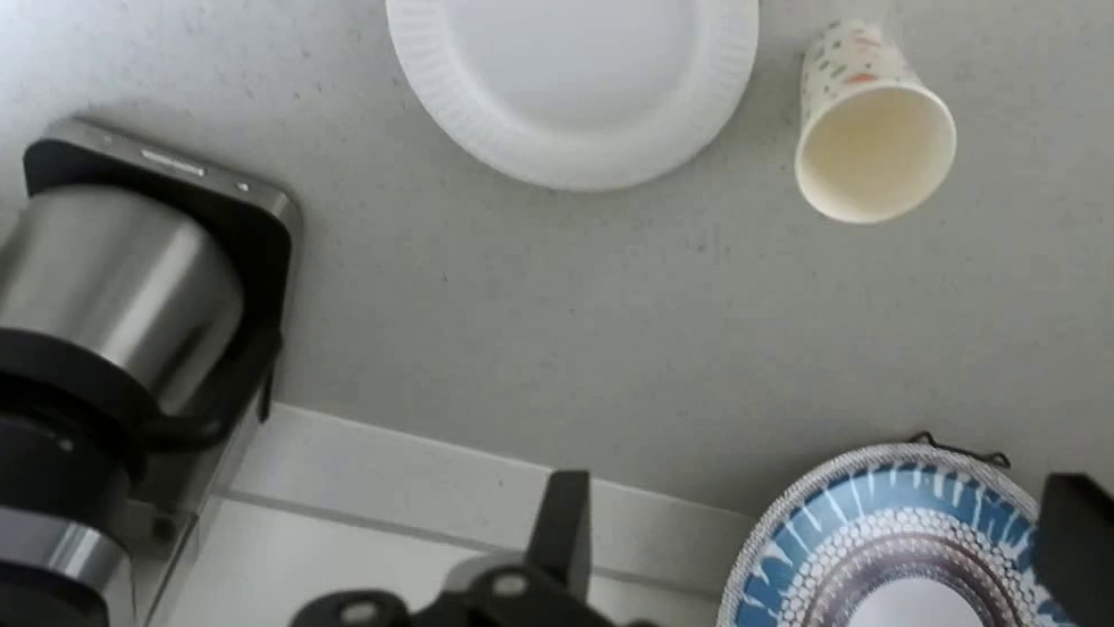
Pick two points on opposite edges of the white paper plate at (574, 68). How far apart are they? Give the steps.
True size ~ 20.5 cm
Edge pixels: (416, 95), (742, 95)
Size in pixels = 742 - 416 = 326 px
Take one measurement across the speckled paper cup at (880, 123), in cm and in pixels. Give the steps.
True size ~ 8.3 cm
Edge pixels: (800, 116), (956, 130)
Size in pixels = sqrt((956 - 800)**2 + (130 - 116)**2) = 157 px
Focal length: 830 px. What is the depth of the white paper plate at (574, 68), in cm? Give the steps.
Depth = focal length * true size / size in pixels = 830 * 20.5 / 326 = 52.2 cm
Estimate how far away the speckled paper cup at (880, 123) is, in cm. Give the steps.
Depth = focal length * true size / size in pixels = 830 * 8.3 / 157 = 43.9 cm
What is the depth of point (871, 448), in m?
0.802
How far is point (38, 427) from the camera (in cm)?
45.4
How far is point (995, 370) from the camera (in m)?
0.731
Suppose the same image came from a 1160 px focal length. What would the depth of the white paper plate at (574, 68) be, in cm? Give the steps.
Depth = focal length * true size / size in pixels = 1160 * 20.5 / 326 = 72.9 cm
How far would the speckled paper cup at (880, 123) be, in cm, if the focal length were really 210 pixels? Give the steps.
Depth = focal length * true size / size in pixels = 210 * 8.3 / 157 = 11.1 cm
